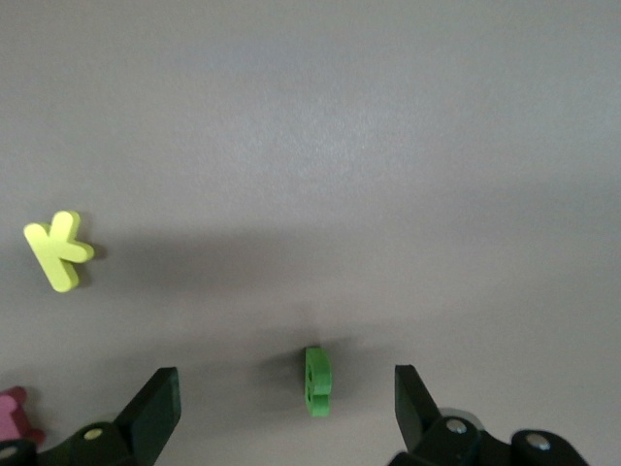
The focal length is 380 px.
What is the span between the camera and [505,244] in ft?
0.65

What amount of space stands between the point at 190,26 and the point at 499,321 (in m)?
0.21

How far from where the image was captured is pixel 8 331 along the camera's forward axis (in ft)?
0.53

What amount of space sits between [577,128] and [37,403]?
29.8 cm

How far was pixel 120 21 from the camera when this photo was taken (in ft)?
0.52

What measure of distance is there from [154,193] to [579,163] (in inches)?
8.60

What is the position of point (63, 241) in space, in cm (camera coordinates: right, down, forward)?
(-10.2, 0.3, 15.2)

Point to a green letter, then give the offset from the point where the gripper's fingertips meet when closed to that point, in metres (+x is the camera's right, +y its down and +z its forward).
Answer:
(317, 381), offset (0.013, 0.001, -0.007)

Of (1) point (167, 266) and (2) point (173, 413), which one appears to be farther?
(1) point (167, 266)

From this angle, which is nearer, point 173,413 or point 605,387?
point 173,413

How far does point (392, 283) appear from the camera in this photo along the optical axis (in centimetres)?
19.0

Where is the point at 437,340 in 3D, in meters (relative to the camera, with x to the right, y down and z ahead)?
(0.065, 0.056, 0.197)

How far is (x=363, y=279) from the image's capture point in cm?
18.7

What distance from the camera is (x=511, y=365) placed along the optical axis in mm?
205

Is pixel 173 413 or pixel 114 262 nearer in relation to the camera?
pixel 173 413

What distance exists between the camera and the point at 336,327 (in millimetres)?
187

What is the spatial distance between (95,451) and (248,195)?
4.36 inches

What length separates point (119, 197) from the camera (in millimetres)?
165
